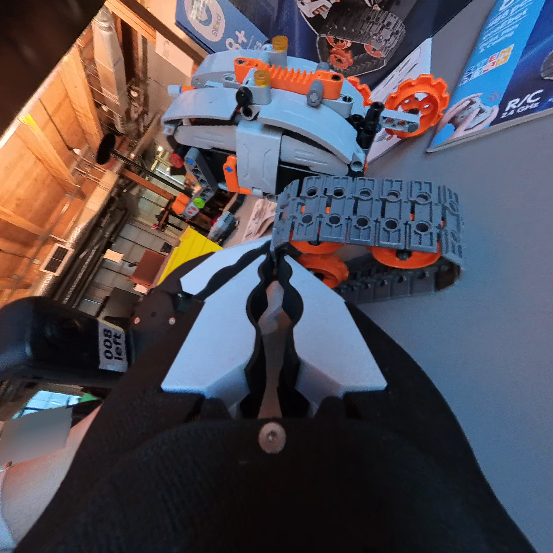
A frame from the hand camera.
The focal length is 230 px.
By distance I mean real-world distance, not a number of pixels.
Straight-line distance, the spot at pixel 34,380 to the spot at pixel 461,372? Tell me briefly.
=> About 8.5in apart.
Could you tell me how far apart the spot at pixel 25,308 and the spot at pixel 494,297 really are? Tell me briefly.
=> Approximately 9.1in.
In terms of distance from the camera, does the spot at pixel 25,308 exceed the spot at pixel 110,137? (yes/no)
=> No.
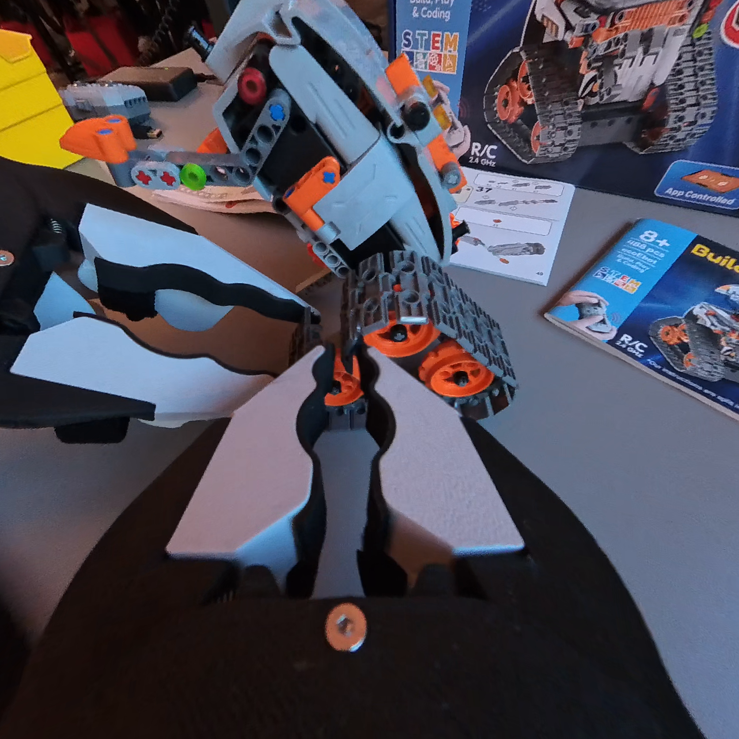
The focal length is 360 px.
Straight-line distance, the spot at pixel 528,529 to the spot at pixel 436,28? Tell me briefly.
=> About 13.7in apart.
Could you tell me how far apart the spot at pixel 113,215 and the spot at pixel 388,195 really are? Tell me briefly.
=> Approximately 4.2in.
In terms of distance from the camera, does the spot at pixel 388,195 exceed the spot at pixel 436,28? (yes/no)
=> No.
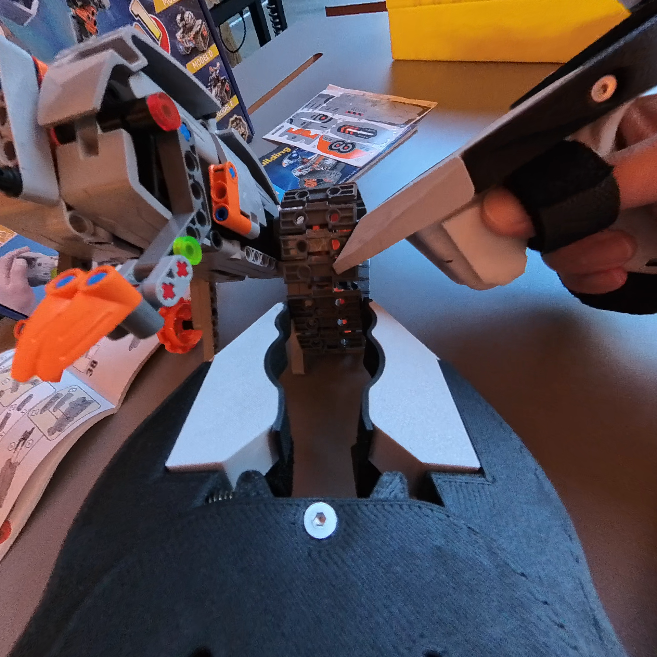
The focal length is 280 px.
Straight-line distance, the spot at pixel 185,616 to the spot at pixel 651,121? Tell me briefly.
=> About 7.4in apart.
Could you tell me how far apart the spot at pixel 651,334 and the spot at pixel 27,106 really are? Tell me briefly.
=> Approximately 10.6in.
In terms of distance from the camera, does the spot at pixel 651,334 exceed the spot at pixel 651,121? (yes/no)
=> Yes.
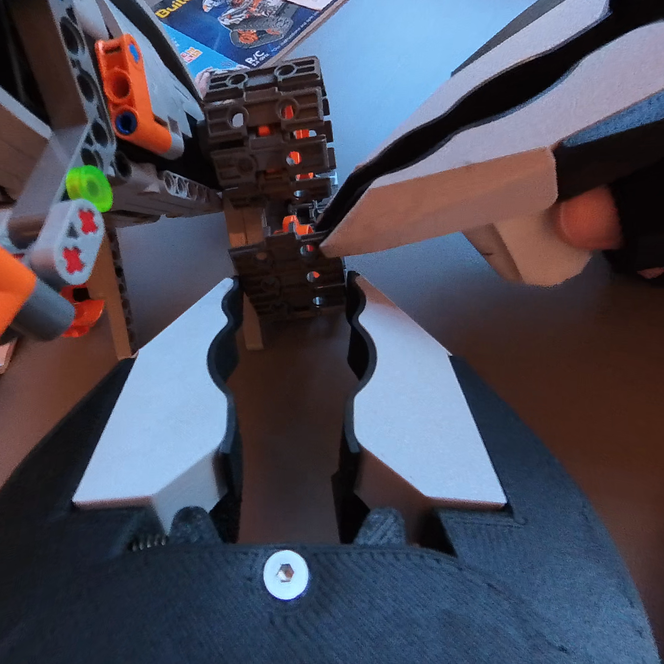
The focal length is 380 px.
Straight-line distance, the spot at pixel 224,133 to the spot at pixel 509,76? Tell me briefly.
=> About 3.3in apart.
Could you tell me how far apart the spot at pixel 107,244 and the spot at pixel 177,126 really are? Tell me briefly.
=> Approximately 2.6in.
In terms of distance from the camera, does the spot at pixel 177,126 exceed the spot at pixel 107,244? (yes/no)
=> No.
